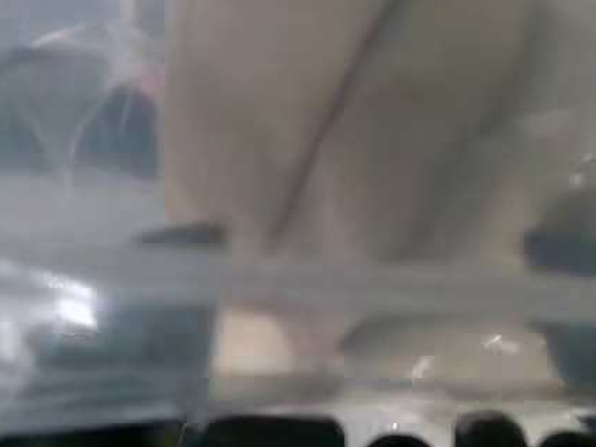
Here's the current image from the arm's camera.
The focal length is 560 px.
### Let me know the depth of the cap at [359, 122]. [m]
Approximately 0.134 metres

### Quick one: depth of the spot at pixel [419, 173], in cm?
Approximately 13.3 centimetres

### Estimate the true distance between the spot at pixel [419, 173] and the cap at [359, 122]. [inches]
Approximately 0.8 inches

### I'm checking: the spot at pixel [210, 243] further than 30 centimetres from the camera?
No

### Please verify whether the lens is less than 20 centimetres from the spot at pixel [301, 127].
Yes

